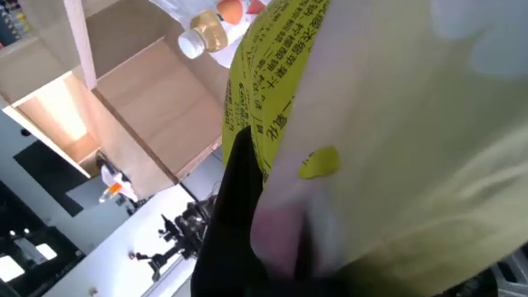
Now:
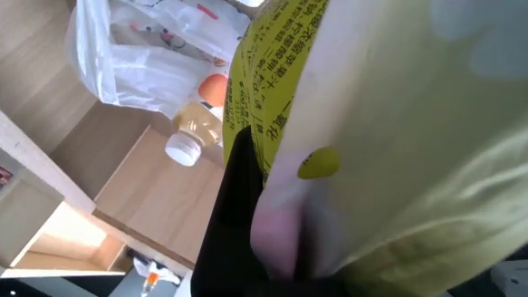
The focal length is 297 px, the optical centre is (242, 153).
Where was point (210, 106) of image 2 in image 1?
[222, 19]
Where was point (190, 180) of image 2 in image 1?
[182, 95]
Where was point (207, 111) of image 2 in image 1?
[219, 23]
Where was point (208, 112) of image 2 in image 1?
[219, 24]
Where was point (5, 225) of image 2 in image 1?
[16, 71]
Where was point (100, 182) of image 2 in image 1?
[105, 67]
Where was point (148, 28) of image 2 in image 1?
out of view
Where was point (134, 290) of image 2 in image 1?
[94, 193]
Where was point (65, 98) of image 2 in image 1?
out of view
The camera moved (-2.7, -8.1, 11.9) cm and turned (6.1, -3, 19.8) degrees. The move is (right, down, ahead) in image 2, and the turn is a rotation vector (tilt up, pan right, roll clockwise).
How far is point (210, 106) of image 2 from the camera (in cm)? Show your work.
In image 1: (222, 19)
Lens distortion: small
With the camera's turn undone = (222, 19) rotated by (-6.1, 3, -19.8) degrees = (201, 67)
Shift in y = 67 - 106 = -39 px
Pixels from centre = 67 - 153 = -86 px
Depth = (focal length * move down - pixels from centre * move ahead) / shift = (297 * (-8.1) - (-86) * 11.9) / (-39) = (-2405.7 - (-1023.4)) / (-39) = -1382.3 / (-39) = 35.4 cm
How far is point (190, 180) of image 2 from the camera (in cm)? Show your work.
In image 1: (182, 95)
Lens distortion: small
With the camera's turn undone = (182, 95) rotated by (-6.1, 3, -19.8) degrees = (188, 148)
Shift in y = 148 - 180 = -32 px
Pixels from centre = 148 - 153 = -5 px
Depth = (focal length * move down - pixels from centre * move ahead) / shift = (297 * (-8.1) - (-5) * 11.9) / (-32) = (-2405.7 - (-59.5)) / (-32) = -2346.2 / (-32) = 73.3 cm
